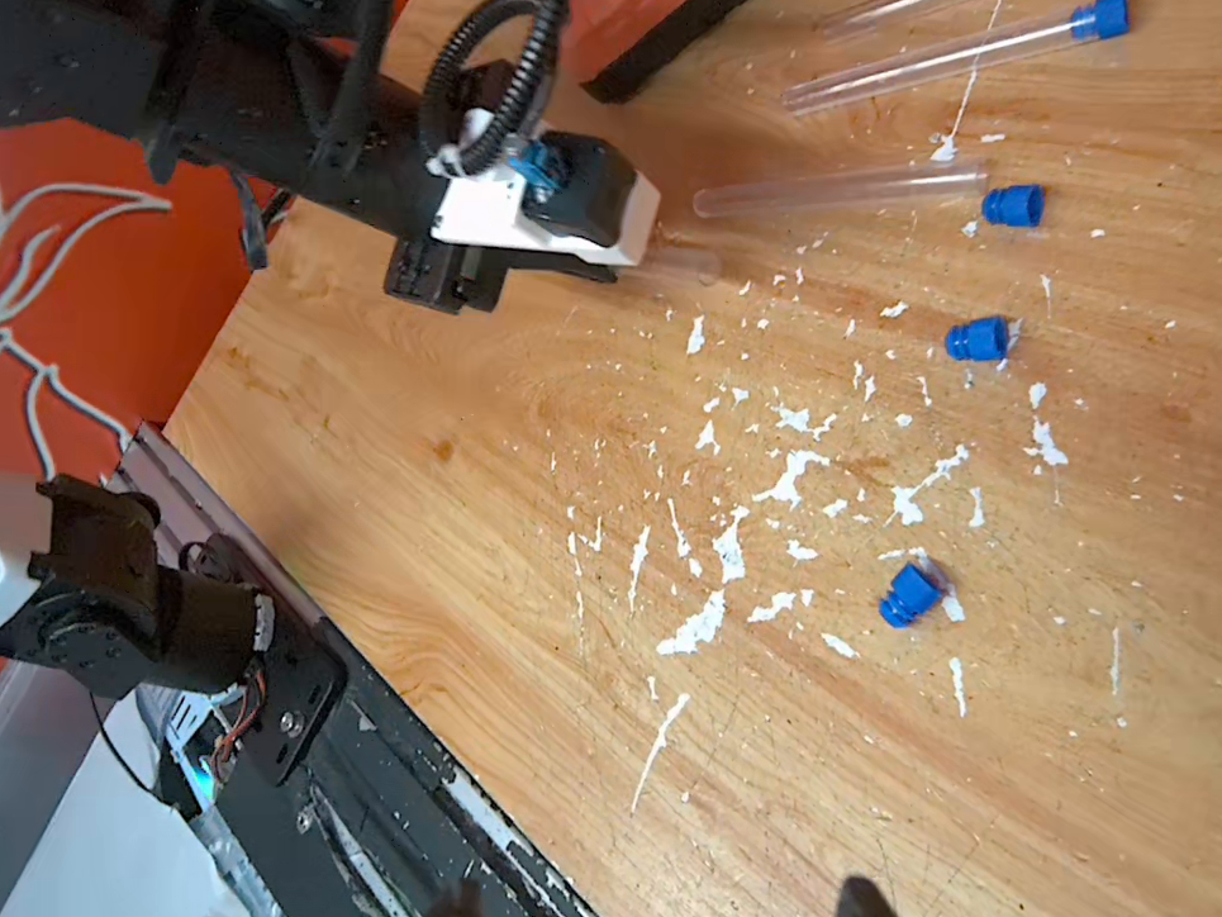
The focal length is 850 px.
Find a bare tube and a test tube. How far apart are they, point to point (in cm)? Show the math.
Bare tube: pixel (932, 180), depth ≈ 37.7 cm
Test tube: pixel (1093, 22), depth ≈ 35.8 cm
Offset across the image ≈ 8.3 cm
Depth offset = 37.7 - 35.8 = 1.9 cm
Distance = √(offset across the image² + depth offset²) = √(8.3² + 1.9²) = 8.5 cm
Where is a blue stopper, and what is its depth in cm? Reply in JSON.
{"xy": [975, 343], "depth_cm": 33.4}
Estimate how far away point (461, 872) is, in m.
0.397
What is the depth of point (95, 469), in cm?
73.7
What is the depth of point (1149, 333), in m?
0.310
